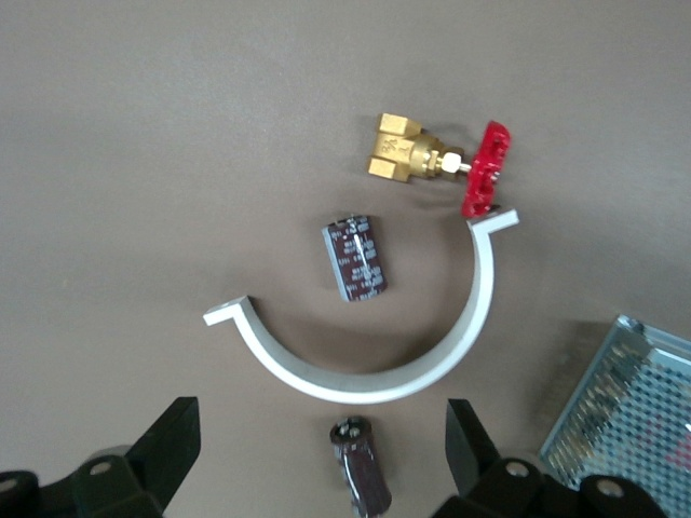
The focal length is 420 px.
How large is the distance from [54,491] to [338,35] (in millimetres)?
243

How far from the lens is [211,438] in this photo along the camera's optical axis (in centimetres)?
31.1

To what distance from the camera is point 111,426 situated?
0.32m

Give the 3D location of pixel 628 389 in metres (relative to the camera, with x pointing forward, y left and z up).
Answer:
(0.233, -0.157, -0.071)

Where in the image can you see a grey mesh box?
[626,399]

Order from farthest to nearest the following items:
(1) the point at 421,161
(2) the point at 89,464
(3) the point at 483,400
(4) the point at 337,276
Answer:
1. (3) the point at 483,400
2. (4) the point at 337,276
3. (1) the point at 421,161
4. (2) the point at 89,464

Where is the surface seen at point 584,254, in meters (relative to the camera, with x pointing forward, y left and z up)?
(0.256, -0.145, 0.006)

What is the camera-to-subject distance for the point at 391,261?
269mm

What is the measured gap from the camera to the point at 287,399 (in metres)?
0.30

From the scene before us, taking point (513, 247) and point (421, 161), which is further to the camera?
point (513, 247)

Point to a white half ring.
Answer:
[377,378]

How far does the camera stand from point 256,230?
10.70 inches

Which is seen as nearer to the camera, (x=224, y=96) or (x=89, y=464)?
(x=89, y=464)

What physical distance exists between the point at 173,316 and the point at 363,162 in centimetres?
16.8

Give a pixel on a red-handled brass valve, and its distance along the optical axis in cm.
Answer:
[431, 161], 22.8 cm

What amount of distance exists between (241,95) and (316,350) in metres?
0.17

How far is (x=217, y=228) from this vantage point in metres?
0.27

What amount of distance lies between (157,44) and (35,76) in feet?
0.27

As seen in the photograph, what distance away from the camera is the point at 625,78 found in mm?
233

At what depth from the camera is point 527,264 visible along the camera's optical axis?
26.1 centimetres
